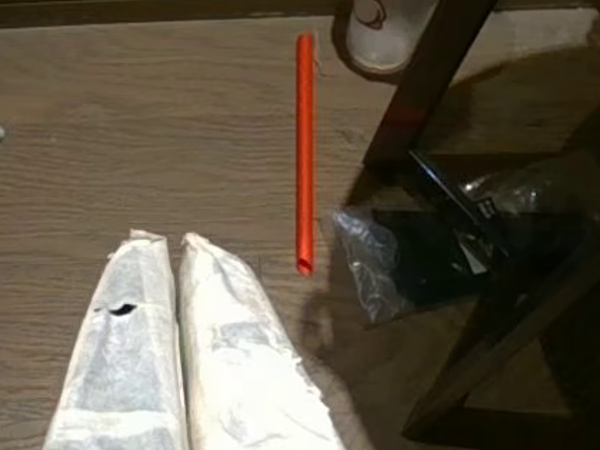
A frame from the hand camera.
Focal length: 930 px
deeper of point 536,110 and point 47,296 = Point 536,110
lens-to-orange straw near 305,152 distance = 96.1 centimetres
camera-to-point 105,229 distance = 87.2 centimetres
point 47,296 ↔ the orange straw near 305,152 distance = 29.8 centimetres
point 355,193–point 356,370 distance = 18.2 centimetres
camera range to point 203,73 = 99.9 centimetres
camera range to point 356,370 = 87.1 centimetres
